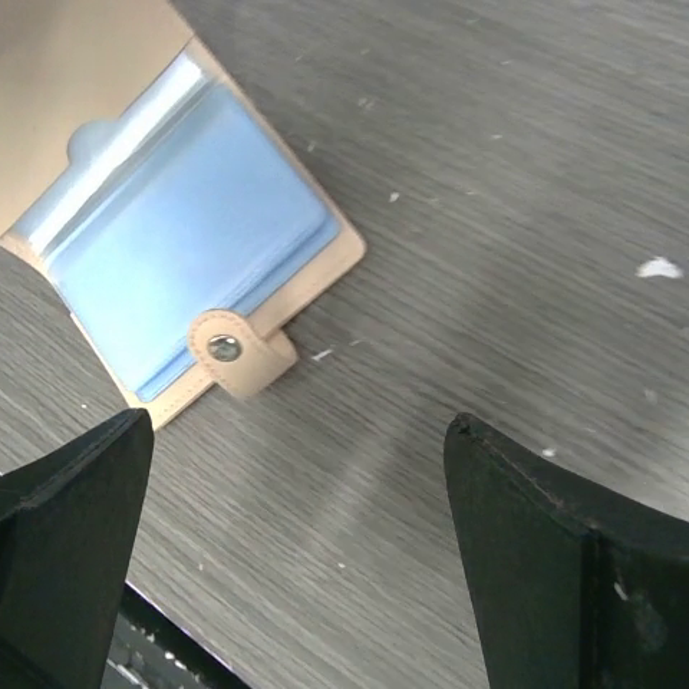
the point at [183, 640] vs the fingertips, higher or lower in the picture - lower
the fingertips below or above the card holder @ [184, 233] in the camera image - below
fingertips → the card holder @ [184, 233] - 9.9 centimetres
